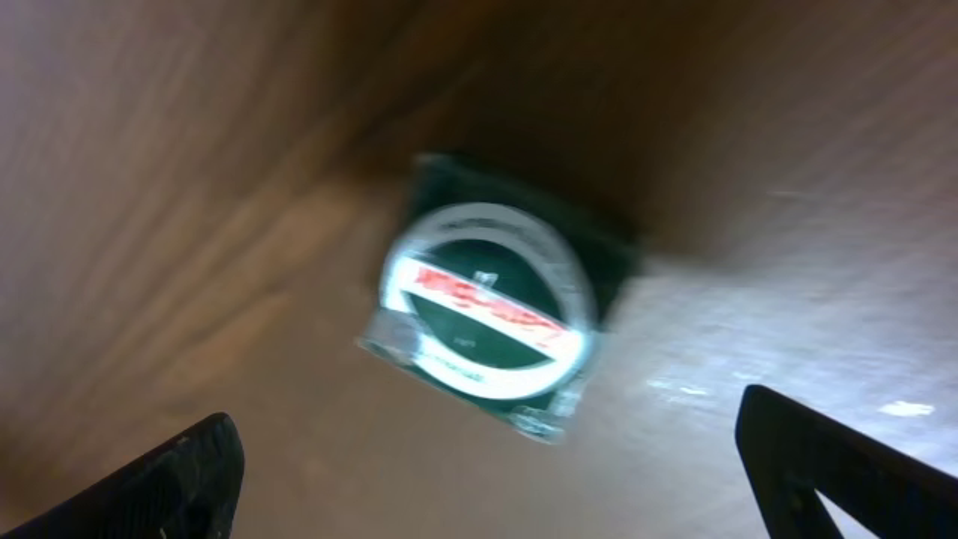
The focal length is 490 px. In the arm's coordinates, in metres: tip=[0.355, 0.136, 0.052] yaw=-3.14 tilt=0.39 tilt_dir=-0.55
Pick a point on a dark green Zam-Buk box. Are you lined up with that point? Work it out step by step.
Dark green Zam-Buk box: pixel (506, 270)
Spot straight below the gripper: (523, 365)
Error right in the image ≈ -0.004 m
Error up in the image ≈ 0.027 m
Image right, in the arm's axes = (cos(yaw), sin(yaw)) = (cos(-3.14), sin(-3.14)) = (-1.000, -0.002)
Image up, in the arm's axes = (-sin(yaw), cos(yaw)) = (0.002, -1.000)
Move = error right * image right + error up * image up = -0.004 * (-1.000, -0.002) + 0.027 * (0.002, -1.000) = (0.004, -0.027) m
New position = tip + move = (0.355, 0.136) + (0.004, -0.027) = (0.359, 0.109) m
Distance to move = sqrt(0.004^2 + (-0.027)^2) = 0.027 m
Lined up (within 0.02 m)? 0.027 >= 0.02, so no
